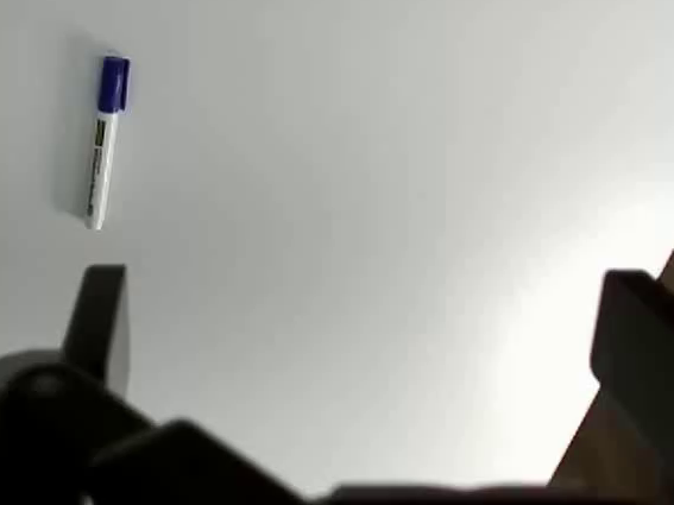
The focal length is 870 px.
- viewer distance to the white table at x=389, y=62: 64.7 centimeters
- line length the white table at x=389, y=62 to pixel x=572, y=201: 21.0 centimeters
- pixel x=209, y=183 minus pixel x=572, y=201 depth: -10.0 centimeters
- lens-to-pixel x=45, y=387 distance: 11.1 centimeters
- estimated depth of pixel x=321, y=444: 81.2 centimeters
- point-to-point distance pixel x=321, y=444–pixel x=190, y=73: 37.5 centimeters
